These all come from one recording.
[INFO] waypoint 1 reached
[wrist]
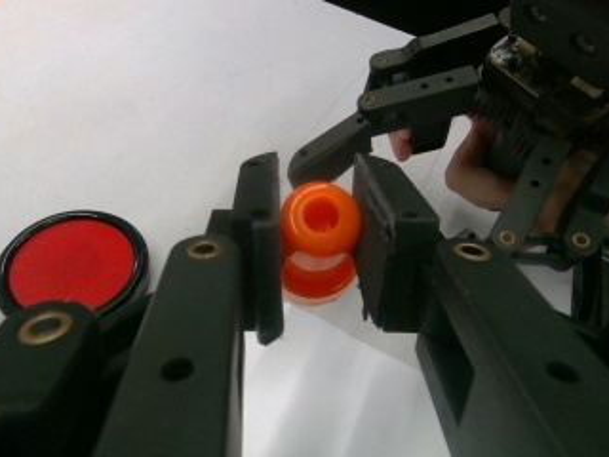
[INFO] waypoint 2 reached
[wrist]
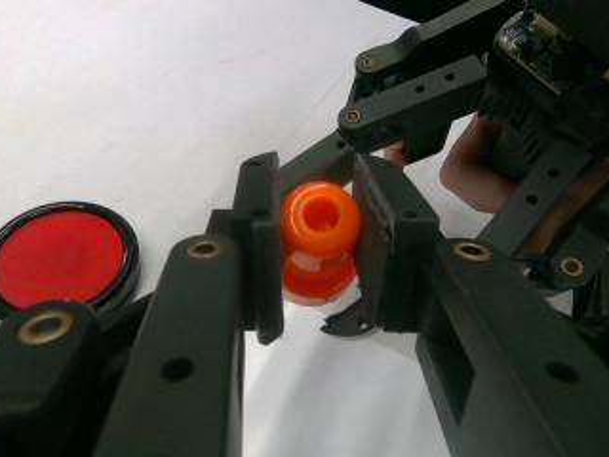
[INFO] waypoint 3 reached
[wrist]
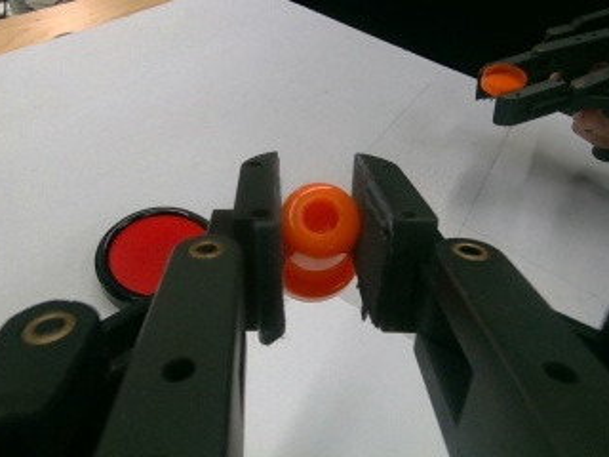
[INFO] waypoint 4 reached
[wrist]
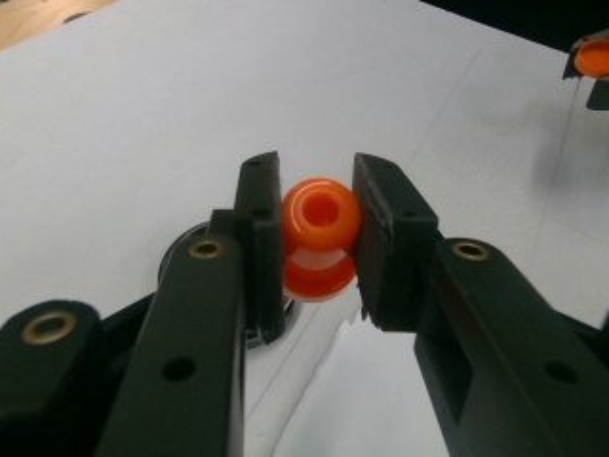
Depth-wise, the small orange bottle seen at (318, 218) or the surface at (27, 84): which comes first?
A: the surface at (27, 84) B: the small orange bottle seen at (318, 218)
B
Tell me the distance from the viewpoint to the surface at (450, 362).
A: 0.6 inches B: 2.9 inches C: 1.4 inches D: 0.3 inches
B
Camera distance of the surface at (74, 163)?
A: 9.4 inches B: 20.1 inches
A
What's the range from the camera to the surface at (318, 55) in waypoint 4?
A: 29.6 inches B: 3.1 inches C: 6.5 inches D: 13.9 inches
D
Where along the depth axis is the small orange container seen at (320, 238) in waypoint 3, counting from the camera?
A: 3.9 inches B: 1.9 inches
A
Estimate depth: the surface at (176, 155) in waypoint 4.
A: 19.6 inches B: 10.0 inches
B
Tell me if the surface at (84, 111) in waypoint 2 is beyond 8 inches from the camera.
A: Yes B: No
A
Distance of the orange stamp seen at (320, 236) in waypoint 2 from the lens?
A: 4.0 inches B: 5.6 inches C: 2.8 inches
A
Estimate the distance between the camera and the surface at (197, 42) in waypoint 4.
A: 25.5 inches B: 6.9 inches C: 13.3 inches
C
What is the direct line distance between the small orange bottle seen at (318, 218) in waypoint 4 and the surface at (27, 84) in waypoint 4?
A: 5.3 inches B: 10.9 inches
B
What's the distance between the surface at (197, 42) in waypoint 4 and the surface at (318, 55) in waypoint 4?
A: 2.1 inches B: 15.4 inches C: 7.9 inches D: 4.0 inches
D
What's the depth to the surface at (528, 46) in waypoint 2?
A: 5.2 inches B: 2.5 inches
A
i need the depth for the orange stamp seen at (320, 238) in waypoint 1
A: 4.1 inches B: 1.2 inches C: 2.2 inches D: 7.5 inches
A
